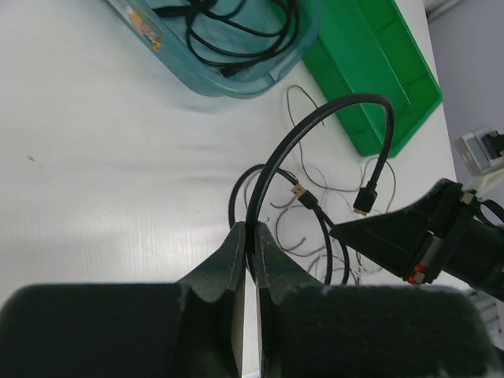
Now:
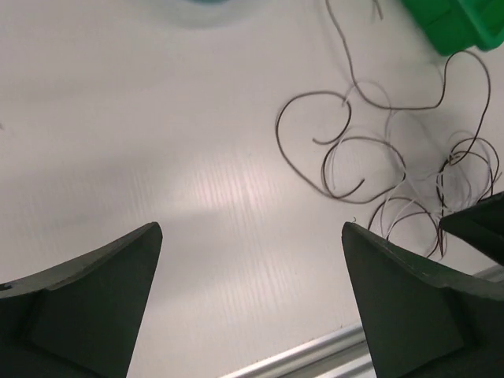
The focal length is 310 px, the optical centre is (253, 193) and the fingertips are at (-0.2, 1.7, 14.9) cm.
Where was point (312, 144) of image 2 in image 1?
[269, 206]
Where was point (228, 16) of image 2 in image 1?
[219, 106]
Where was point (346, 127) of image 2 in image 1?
[294, 197]
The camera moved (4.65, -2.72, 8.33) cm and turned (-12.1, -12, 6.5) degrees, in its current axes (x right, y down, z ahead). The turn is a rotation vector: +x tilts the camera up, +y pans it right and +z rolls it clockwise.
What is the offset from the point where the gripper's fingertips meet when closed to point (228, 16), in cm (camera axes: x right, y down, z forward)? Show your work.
Match in image 1: (219, 106)
Lens distortion: small
Without the rotation = (219, 106) rotated by (12.1, 12, -6.5) degrees = (270, 31)
Disparity in x = 270 − 228 = 42 px
Pixels from centre = 270 − 253 = 17 px
Depth = (focal length × move right − pixels from centre × move ahead) ÷ disparity = (310 × 4.65 − 17 × 8.33) ÷ 42 = (1441.5 − 141.61) ÷ 42 = 1299.89 ÷ 42 = 30.9 cm
Right of the camera ≈ -2.5 cm
Down from the camera ≈ -17.8 cm
Offset = (right, down, depth) − fingertips = (-2.5, -17.8, 30.9) − (-0.2, 1.7, 14.9) = (-2.3, -19.5, 16.0) cm
Would the fingertips close on that exact spot? no
